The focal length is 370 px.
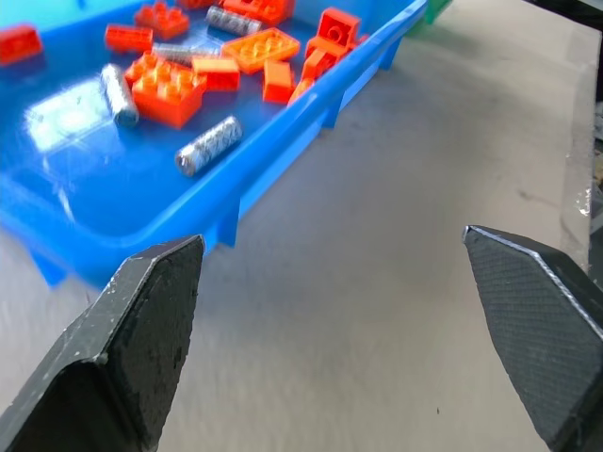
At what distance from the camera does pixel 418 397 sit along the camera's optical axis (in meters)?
0.158

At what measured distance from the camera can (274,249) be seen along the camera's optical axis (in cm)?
18.6

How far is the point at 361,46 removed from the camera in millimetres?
224

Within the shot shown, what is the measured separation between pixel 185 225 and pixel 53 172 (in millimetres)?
112

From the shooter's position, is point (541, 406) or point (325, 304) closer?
point (541, 406)

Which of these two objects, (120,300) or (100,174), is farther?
(100,174)

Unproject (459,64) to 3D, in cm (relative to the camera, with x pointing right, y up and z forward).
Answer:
(16.0, 16.7, 37.8)

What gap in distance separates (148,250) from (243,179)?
0.058 m

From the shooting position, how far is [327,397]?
0.149 meters

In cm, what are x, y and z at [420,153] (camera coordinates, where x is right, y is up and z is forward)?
(8.4, 5.3, 26.4)

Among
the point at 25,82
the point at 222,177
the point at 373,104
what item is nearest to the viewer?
the point at 222,177

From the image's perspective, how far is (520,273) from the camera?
0.076 meters

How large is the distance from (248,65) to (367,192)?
0.129 metres

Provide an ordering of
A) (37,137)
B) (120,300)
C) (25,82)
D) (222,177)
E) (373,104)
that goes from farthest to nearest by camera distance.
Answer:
(373,104) → (25,82) → (37,137) → (222,177) → (120,300)

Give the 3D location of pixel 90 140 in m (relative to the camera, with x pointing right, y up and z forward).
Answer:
(-0.114, 0.048, 0.201)

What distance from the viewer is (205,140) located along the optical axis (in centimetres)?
20.0

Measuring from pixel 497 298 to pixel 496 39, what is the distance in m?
0.482

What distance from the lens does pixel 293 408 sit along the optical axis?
0.470 feet

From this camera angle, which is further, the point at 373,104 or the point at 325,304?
the point at 373,104

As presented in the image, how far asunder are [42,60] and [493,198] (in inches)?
12.13

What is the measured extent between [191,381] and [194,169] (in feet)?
0.347

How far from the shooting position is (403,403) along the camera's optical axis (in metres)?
0.154

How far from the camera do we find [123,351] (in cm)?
5.9
